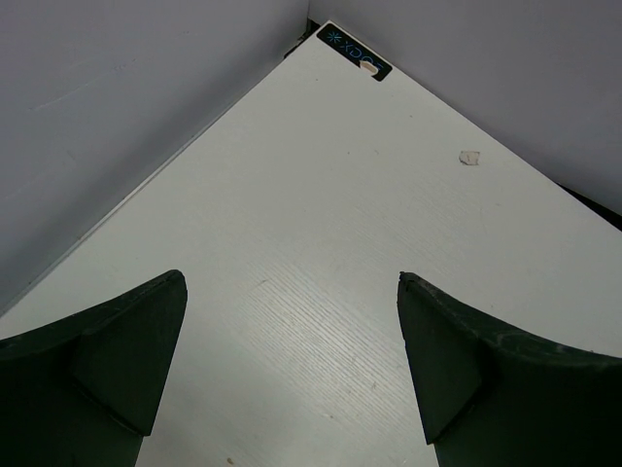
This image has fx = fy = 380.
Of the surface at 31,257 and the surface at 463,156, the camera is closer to the surface at 31,257.
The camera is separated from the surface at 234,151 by 45 centimetres.
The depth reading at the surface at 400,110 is 50 centimetres.
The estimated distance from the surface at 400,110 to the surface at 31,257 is 46 centimetres.
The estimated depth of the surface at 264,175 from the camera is 44 centimetres.
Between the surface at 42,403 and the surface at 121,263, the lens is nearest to the surface at 42,403.
